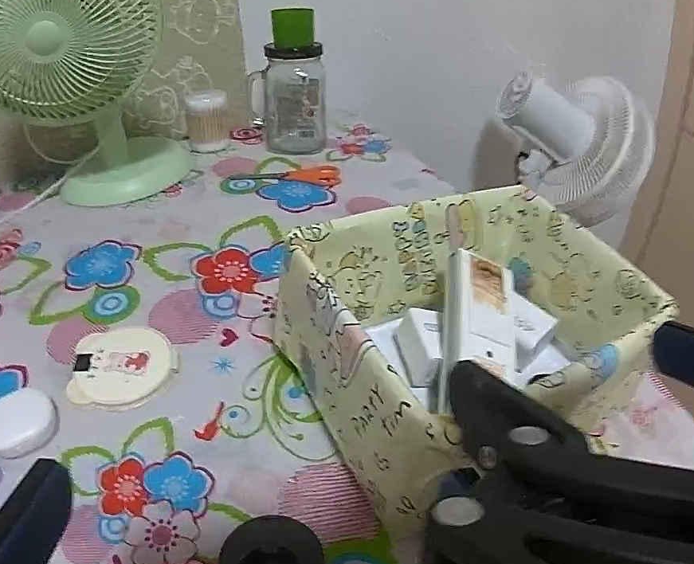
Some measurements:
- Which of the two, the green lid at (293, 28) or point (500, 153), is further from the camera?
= point (500, 153)
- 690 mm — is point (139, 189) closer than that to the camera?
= yes
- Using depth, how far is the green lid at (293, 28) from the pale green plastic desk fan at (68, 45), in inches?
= 10.4
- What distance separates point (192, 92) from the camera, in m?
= 0.640
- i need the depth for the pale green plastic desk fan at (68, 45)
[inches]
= 14.0
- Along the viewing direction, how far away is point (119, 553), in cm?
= 20.7
